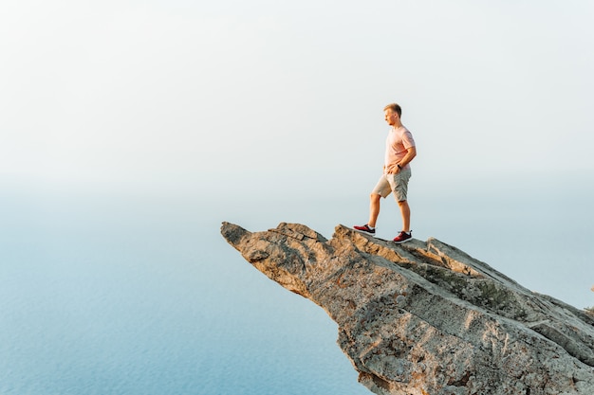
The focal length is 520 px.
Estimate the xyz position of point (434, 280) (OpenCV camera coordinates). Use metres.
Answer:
(3.57, 2.17, 13.50)

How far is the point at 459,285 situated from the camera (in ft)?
43.4

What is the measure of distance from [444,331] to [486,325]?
90 centimetres

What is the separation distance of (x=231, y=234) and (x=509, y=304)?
821cm

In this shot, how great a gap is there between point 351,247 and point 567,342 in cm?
540

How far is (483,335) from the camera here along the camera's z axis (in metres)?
11.1

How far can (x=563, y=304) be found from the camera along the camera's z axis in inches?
676

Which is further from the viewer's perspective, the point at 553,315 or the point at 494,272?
the point at 494,272

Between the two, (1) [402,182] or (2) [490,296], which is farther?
(1) [402,182]

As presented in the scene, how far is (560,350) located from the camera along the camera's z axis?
35.8 ft

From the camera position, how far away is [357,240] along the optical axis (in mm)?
15414

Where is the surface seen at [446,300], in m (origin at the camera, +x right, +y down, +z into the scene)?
(3.46, 2.40, 12.02)

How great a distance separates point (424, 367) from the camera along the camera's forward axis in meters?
11.1

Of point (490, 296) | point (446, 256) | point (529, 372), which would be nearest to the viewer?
point (529, 372)

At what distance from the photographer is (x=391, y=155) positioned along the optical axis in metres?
15.4

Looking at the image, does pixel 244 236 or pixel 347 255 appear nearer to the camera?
pixel 347 255

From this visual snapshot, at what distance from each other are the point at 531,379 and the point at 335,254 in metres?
5.39

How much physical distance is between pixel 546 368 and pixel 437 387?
87.1 inches

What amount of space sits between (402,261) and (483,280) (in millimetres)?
2176

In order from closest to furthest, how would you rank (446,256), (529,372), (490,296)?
(529,372), (490,296), (446,256)

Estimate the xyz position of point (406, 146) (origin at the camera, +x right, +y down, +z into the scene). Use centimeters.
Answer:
(314, -147, 1488)

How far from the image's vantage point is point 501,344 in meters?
10.9

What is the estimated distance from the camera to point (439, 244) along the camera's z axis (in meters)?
16.0
